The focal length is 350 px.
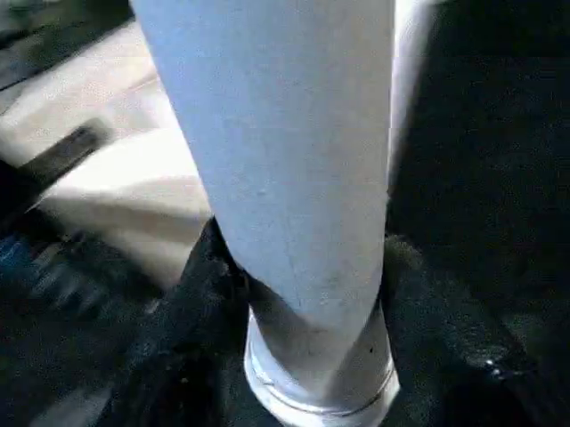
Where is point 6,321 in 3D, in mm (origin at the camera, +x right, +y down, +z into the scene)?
(-157, 59, 196)

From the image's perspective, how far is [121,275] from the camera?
20.8 centimetres

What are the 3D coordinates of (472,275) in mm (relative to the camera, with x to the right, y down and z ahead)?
(92, 29, 174)

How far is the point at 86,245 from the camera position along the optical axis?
0.228 m

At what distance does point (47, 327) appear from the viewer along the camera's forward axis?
0.189 metres

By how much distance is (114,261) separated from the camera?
0.707 ft

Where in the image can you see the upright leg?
(275, 150)

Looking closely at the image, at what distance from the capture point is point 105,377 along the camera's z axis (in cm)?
16.4

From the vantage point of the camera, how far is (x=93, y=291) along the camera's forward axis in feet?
0.664

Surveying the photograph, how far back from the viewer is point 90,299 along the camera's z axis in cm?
19.9

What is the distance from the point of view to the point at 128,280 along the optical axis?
0.204 meters
